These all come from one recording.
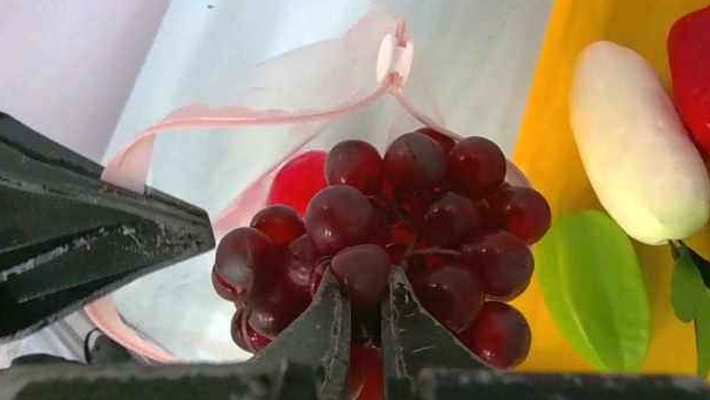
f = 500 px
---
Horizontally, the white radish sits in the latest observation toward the right.
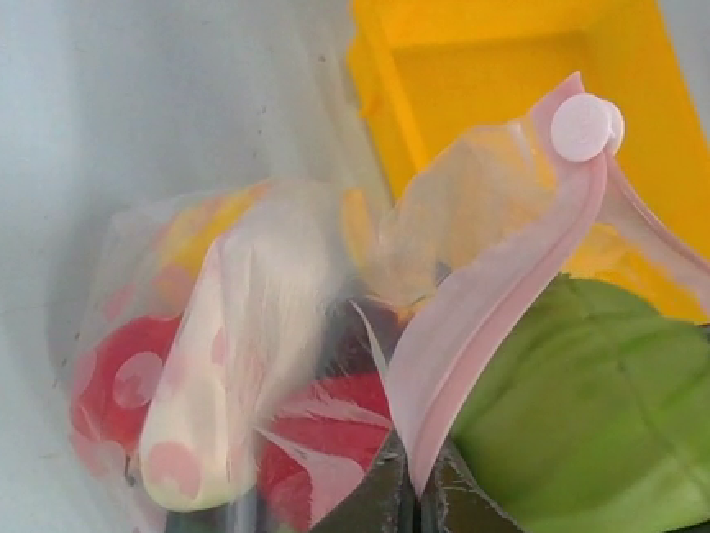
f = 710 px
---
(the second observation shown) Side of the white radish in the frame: left.
